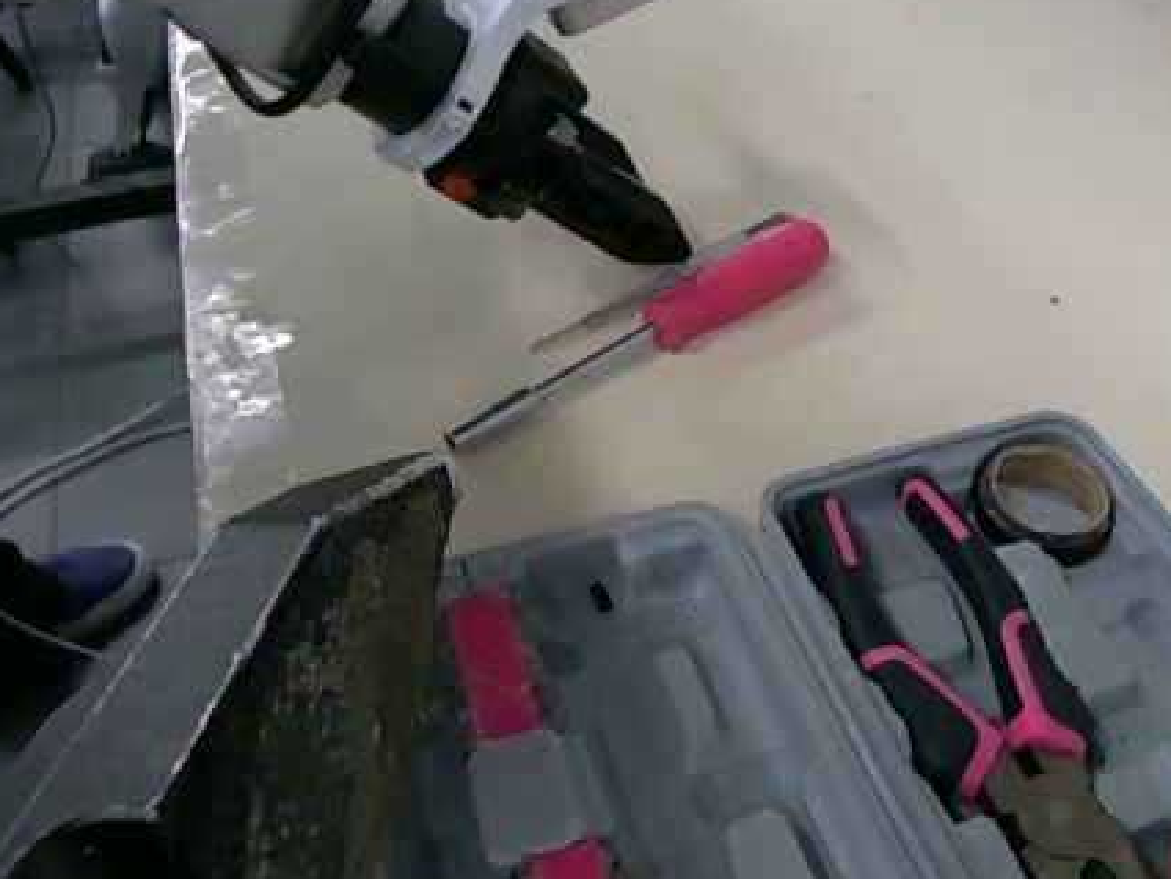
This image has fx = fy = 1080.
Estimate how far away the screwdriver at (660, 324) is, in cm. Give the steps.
True size ≈ 15.9 cm
Edges: (447, 435), (826, 238)
Size in pixels = √((826 − 447)² + (435 − 238)²) = 427 px
Distance = focal length × true size / size in pixels = 1080 × 15.9 / 427 = 40.2 cm
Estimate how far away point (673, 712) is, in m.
0.275
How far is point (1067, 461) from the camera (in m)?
0.332
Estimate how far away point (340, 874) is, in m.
0.071
